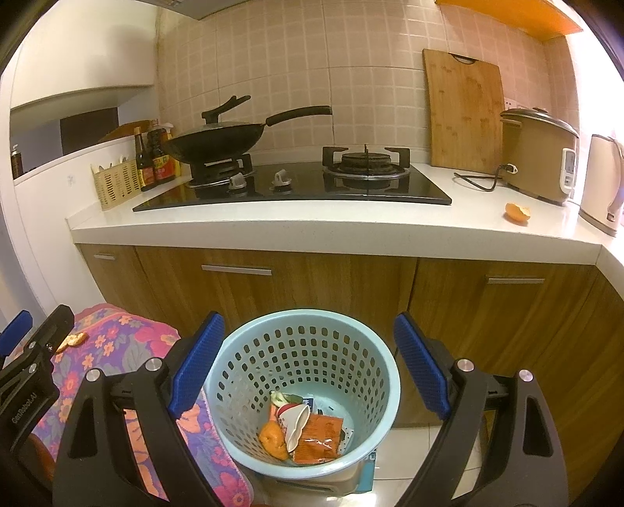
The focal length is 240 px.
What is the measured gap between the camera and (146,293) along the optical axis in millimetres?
544

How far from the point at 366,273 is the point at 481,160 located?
0.690m

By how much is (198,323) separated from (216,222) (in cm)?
32.5

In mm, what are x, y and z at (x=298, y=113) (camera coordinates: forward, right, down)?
(528, -32, -351)

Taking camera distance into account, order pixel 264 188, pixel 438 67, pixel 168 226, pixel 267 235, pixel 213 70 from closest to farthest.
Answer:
pixel 267 235
pixel 168 226
pixel 264 188
pixel 438 67
pixel 213 70

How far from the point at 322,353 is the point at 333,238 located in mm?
228

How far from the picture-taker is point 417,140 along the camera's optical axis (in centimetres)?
73.6

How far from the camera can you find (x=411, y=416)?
1.958ft

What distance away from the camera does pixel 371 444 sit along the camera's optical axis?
7.74 inches

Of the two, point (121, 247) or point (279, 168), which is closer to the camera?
point (121, 247)

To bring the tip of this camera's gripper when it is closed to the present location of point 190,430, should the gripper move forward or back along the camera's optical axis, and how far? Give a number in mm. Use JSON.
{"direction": "forward", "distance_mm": 48}

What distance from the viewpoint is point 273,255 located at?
15.23 inches

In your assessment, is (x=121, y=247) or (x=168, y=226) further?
(x=121, y=247)

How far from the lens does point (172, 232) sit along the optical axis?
1.284ft

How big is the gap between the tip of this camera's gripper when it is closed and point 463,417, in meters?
0.094

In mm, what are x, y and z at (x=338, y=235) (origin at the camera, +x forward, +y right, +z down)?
(327, 38, -25)

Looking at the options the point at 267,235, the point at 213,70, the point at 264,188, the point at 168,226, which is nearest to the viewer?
the point at 267,235

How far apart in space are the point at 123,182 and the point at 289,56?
2.534 ft

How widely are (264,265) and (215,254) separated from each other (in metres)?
0.096

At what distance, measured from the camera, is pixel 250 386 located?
38.7 cm

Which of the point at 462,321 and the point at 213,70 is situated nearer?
the point at 462,321

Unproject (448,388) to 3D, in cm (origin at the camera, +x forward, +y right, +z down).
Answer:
(6.1, 4.6, 4.5)

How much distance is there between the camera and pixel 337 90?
708mm

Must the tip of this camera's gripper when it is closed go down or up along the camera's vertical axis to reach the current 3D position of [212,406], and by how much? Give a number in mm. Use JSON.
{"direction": "down", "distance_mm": 167}

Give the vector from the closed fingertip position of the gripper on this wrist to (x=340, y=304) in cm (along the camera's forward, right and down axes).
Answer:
(28.3, 5.0, 5.3)

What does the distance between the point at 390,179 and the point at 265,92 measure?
62.5 centimetres

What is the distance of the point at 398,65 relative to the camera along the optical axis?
0.610m
